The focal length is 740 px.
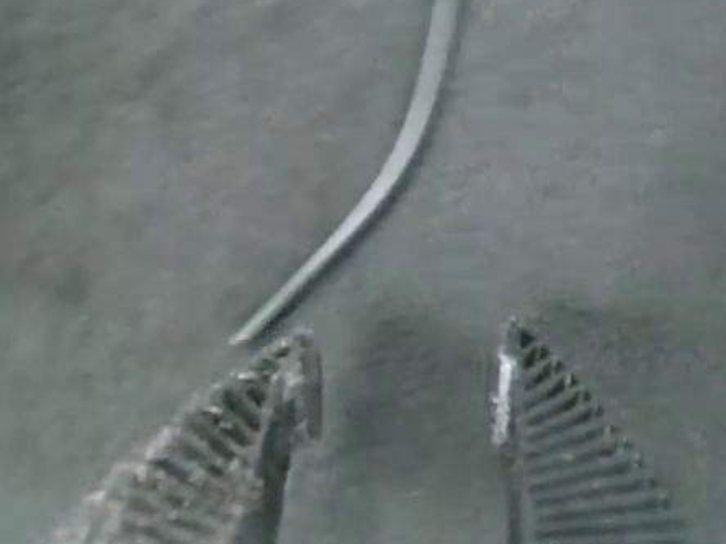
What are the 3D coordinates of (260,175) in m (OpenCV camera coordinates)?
(-0.019, -0.018, 0.138)

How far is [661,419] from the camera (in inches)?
5.62

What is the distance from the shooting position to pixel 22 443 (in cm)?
14.1

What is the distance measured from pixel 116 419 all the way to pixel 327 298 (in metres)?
0.04

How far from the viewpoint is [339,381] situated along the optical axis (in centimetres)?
14.1

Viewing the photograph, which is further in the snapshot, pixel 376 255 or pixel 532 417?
pixel 376 255

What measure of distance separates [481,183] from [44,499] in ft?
0.33

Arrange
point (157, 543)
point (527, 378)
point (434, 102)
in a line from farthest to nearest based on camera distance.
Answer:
point (434, 102), point (527, 378), point (157, 543)

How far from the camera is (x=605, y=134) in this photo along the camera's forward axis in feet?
0.45

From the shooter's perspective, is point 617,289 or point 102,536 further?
point 617,289

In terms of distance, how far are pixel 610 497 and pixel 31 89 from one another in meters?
0.12

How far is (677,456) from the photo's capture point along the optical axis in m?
0.14

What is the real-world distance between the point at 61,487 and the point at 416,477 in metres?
0.07

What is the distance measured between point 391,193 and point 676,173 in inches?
2.13

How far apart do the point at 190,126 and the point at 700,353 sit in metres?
0.10

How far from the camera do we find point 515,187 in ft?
0.45

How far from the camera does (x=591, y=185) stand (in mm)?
139

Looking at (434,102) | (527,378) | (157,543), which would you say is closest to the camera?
(157,543)

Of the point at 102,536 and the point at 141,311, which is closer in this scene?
the point at 102,536

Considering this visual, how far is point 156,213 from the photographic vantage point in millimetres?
138

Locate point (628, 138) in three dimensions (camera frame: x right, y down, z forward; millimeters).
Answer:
(50, -25, 138)

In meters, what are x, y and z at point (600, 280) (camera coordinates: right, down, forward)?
(0.045, 0.002, 0.140)

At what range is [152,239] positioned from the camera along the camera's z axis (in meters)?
0.14
